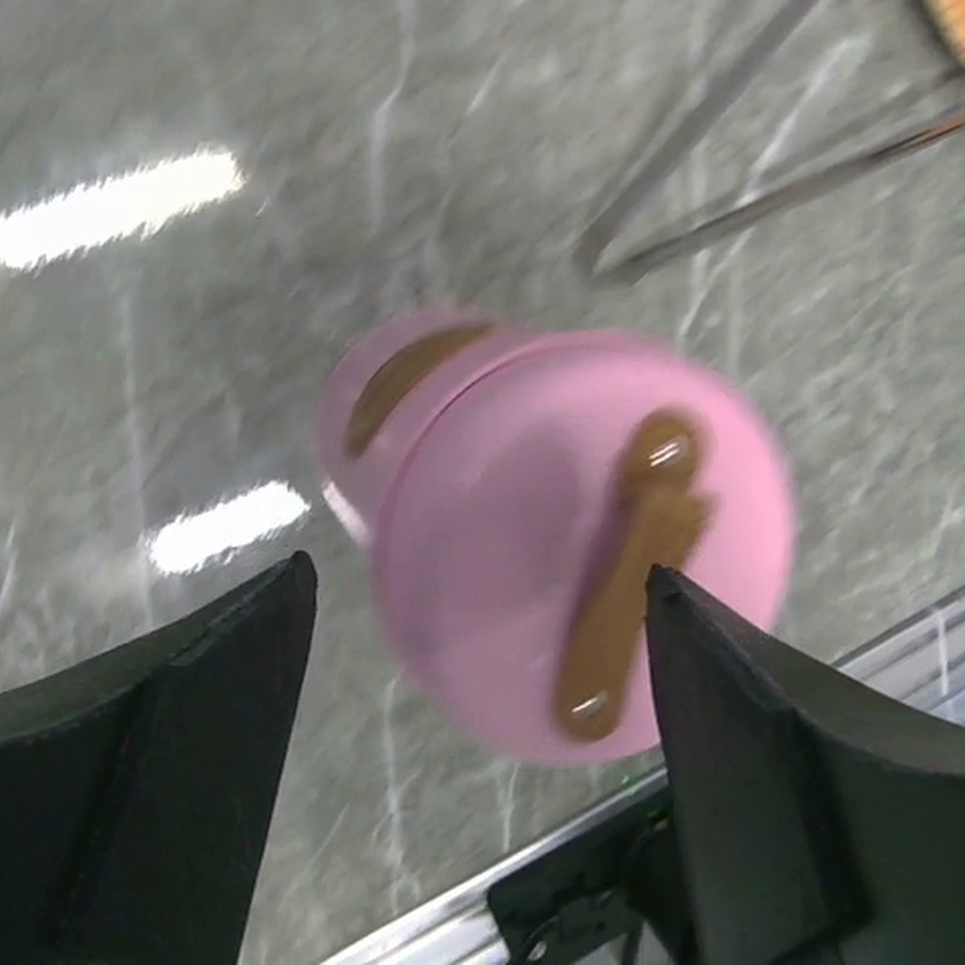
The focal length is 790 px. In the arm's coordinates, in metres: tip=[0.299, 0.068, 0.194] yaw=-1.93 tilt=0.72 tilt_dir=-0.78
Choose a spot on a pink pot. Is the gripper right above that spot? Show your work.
Pink pot: at (551, 533)
Going straight down, the gripper lands at: (447, 545)
Offset right in the image ≈ 0.023 m
Offset up in the image ≈ 0.001 m
Image right, in the arm's axes = (cos(yaw), sin(yaw)) = (cos(-1.93), sin(-1.93)) = (-0.352, -0.936)
Image up, in the arm's axes = (-sin(yaw), cos(yaw)) = (0.936, -0.352)
Move = offset right * image right + offset up * image up = 0.023 * (-0.352, -0.936) + 0.001 * (0.936, -0.352) = (-0.007, -0.022) m
Goal = tip + move = (0.299, 0.068) + (-0.007, -0.022) = (0.292, 0.046) m
Length of the move = sqrt((-0.007)^2 + (-0.022)^2) = 0.023 m
Lined up (within 0.02 m)? 0.023 >= 0.02, so no
